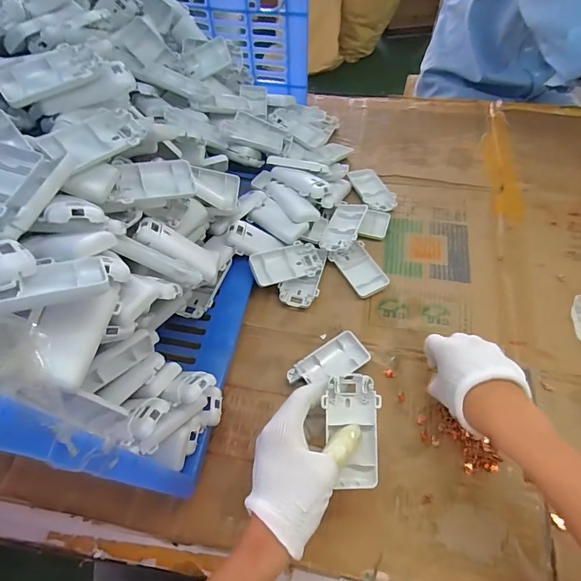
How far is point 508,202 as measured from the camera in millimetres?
595

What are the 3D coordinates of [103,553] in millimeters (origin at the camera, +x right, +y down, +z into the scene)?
(-182, 255, 394)

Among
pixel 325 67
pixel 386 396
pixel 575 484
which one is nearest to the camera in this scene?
pixel 575 484

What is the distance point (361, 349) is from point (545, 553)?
0.828 ft

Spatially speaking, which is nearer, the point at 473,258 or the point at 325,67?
the point at 473,258

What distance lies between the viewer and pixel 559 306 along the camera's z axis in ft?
1.678

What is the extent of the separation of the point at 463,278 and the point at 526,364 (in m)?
0.128

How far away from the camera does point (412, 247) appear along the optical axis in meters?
0.564

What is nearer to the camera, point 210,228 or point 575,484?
point 575,484

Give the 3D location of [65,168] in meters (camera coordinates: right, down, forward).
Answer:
(-0.185, -0.100, 0.333)

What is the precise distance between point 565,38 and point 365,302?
1.519 ft

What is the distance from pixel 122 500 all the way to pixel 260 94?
60.4cm

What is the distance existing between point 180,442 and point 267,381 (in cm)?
12.3

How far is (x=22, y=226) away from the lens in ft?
0.996

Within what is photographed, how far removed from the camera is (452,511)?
1.306ft

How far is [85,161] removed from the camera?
14.59 inches

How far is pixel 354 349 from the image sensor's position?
0.482m

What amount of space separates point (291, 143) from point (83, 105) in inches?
12.33

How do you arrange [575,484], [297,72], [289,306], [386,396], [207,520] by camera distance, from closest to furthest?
[575,484] → [207,520] → [386,396] → [289,306] → [297,72]

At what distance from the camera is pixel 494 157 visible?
0.647 metres

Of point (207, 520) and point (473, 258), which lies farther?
point (473, 258)

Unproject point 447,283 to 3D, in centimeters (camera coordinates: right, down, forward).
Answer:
(20.5, -1.0, 53.3)

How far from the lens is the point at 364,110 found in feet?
2.453
